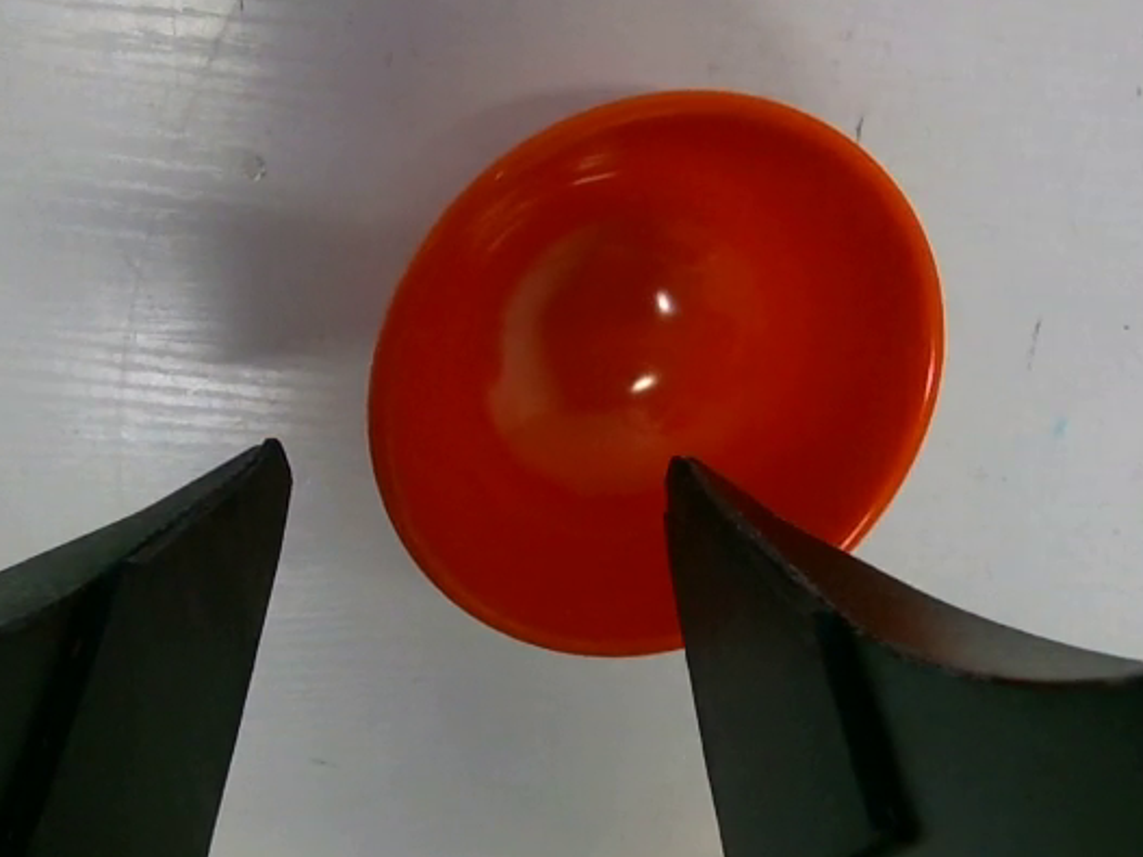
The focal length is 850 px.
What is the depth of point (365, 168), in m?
0.186
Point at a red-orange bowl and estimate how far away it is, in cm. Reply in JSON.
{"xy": [692, 276], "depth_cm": 17.8}
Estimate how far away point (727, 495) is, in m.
0.121
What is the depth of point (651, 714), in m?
0.261
